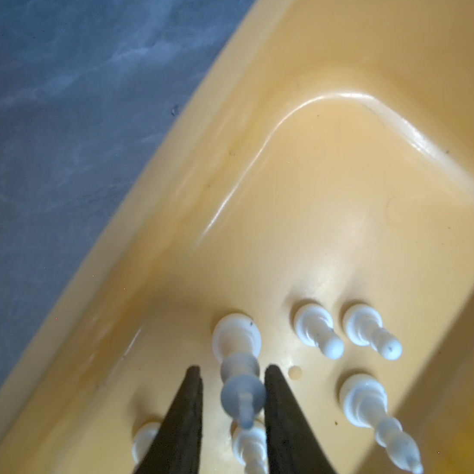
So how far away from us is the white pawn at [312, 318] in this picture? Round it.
About 12 cm.
